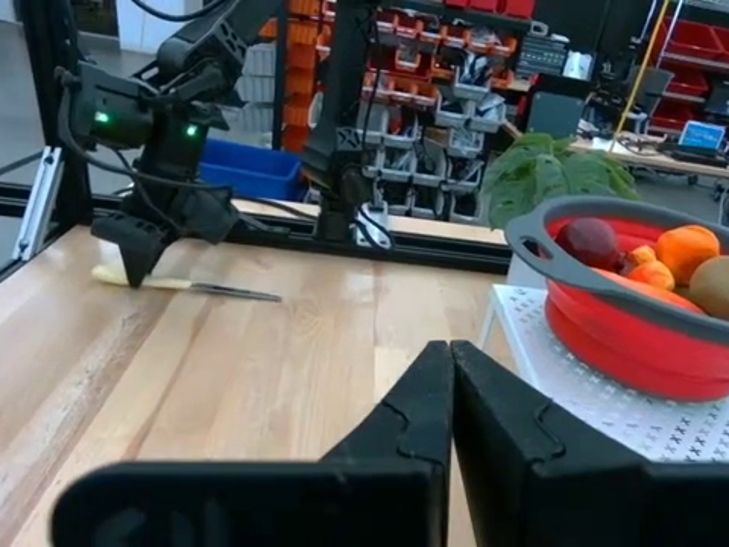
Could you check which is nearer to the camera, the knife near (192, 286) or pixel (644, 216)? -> pixel (644, 216)
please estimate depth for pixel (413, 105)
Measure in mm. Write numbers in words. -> two thousand one hundred seventy-six millimetres
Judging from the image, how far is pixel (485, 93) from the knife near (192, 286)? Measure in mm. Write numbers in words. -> one thousand eight hundred seventy millimetres
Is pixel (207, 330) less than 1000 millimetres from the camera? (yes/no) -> yes
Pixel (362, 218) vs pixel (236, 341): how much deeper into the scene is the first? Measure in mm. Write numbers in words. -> two hundred twenty-four millimetres
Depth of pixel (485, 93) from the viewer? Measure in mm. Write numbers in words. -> two thousand one hundred nineteen millimetres
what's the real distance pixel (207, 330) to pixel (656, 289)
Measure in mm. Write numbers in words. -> four hundred twenty-eight millimetres
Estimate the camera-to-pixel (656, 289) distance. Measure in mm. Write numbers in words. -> three hundred eighteen millimetres
